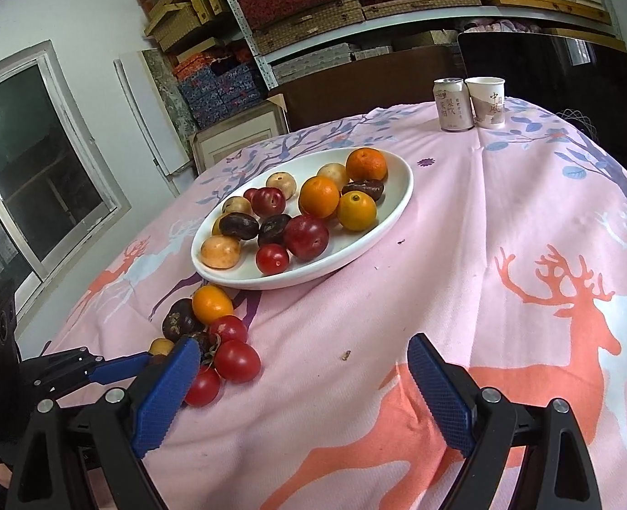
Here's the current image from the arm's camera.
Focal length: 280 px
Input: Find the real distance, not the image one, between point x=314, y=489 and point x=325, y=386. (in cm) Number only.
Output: 6.5
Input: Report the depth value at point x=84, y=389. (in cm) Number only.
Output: 20.7
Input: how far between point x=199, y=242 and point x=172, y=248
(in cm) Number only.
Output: 11.9
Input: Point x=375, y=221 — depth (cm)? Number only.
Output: 26.0
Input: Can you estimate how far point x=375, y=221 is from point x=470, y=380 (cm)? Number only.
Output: 19.9
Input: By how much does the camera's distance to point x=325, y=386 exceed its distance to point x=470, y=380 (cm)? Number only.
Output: 8.0
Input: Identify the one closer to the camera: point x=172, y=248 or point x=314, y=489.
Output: point x=314, y=489
